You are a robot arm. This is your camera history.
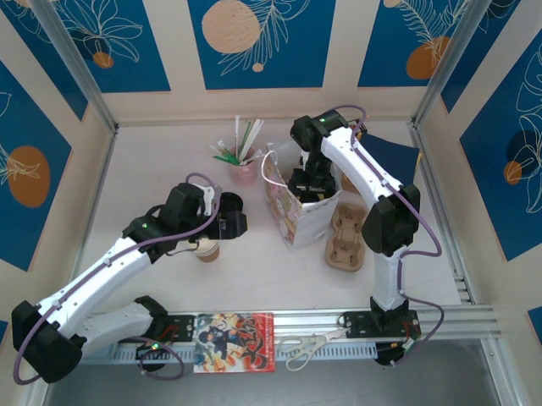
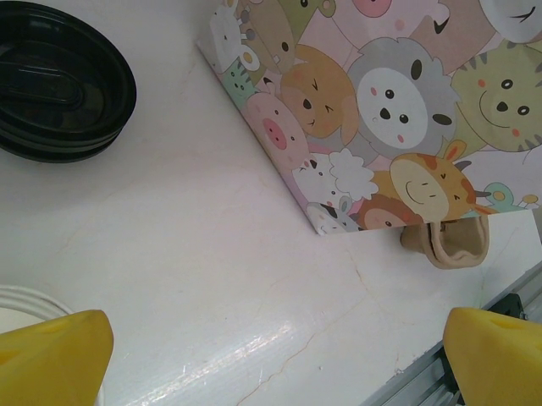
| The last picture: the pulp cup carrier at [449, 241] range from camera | 389 mm |
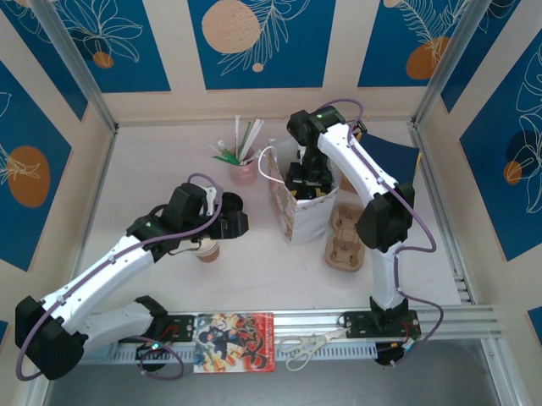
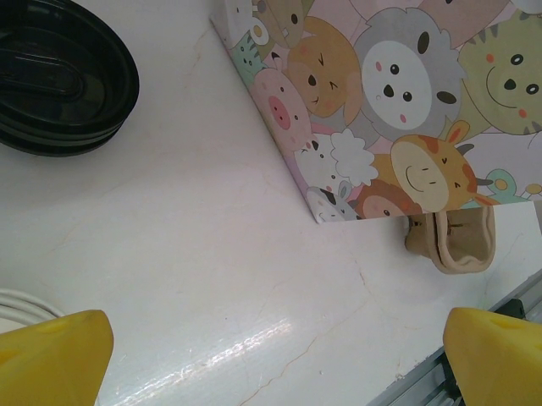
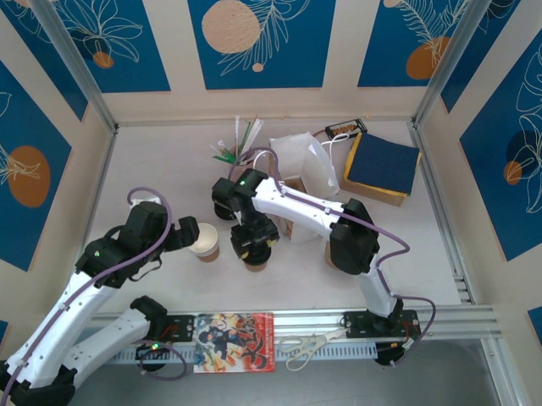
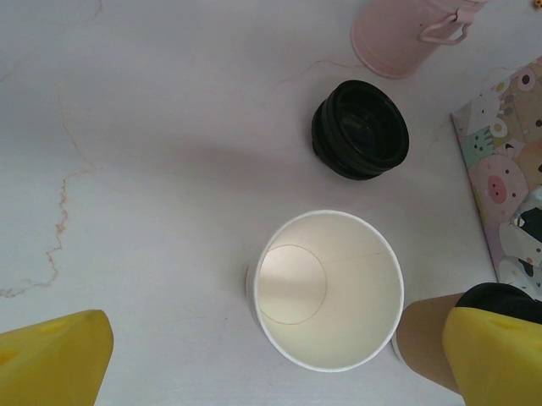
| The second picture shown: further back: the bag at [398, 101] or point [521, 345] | The bag at [398, 101] |
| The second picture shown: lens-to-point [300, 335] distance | 301 mm |
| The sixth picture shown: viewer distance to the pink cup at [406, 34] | 316 mm |
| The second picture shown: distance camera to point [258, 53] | 244 mm |
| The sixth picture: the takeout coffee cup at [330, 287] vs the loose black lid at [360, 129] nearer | The takeout coffee cup |
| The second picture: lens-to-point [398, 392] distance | 353 mm |
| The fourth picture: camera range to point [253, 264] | 277 mm |
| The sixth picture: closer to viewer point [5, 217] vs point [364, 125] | Point [5, 217] |
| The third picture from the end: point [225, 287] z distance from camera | 263 mm |
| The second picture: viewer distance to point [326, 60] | 205 mm |
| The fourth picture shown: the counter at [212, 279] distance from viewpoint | 258 mm |
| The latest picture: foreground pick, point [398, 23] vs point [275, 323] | Point [275, 323] |
